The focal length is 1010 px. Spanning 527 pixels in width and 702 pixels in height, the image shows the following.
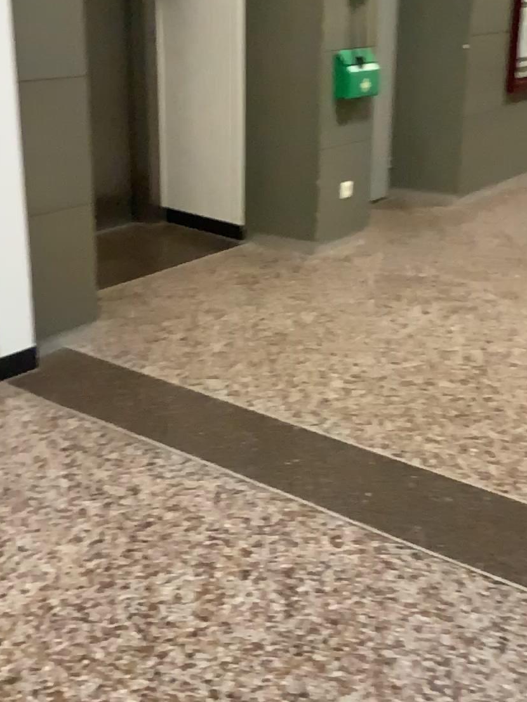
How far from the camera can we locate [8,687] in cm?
225

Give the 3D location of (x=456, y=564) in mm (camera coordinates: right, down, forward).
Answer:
(509, 560, 2708)

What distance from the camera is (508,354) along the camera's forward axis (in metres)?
4.10

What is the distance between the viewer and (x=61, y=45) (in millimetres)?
3632

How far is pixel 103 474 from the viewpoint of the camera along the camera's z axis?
3144mm

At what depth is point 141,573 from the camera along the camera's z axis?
2.65m

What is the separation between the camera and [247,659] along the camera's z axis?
234 cm

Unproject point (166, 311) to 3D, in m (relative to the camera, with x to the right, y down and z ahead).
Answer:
(-0.43, -0.17, 4.51)

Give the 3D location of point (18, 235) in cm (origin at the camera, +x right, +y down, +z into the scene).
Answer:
(-89, -42, 369)

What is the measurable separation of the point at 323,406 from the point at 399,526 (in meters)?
0.80

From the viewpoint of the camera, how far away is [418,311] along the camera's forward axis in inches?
180

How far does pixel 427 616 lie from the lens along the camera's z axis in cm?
250

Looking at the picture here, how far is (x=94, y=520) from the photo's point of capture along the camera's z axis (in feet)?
9.46
